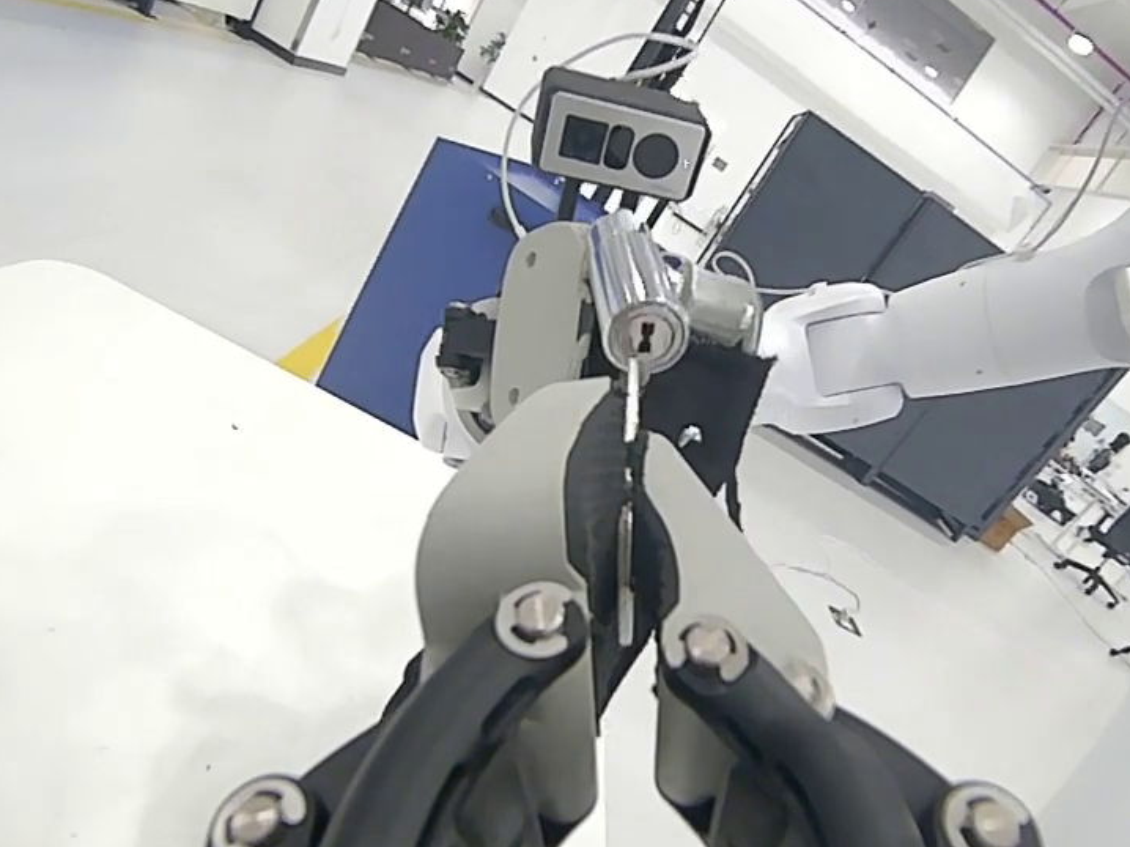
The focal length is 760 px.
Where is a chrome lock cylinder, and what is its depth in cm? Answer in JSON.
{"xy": [644, 296], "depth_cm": 16.6}
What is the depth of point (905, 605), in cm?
326.0
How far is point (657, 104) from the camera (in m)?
0.293
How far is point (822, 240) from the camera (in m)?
3.861
